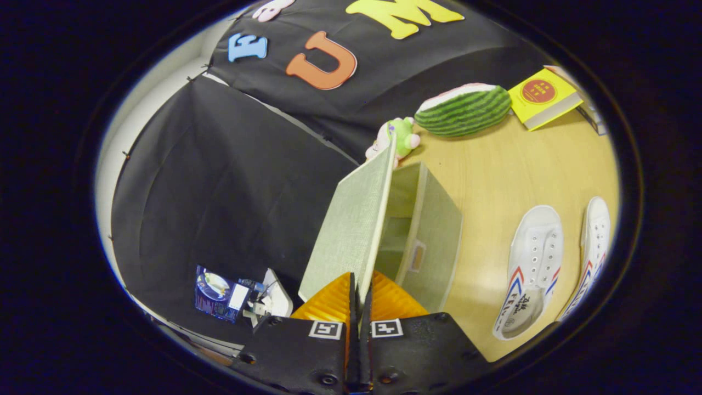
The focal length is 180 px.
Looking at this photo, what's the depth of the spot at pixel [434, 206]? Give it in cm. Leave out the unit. 24
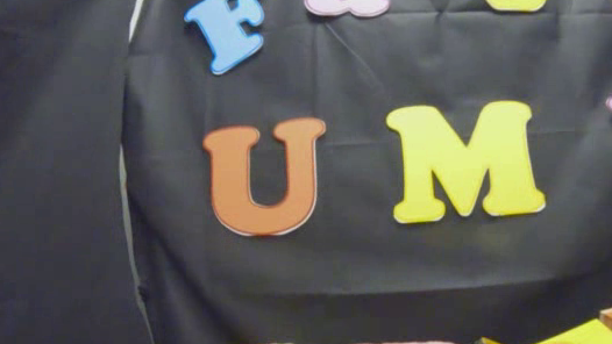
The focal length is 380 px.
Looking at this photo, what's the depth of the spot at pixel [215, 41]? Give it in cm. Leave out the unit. 97
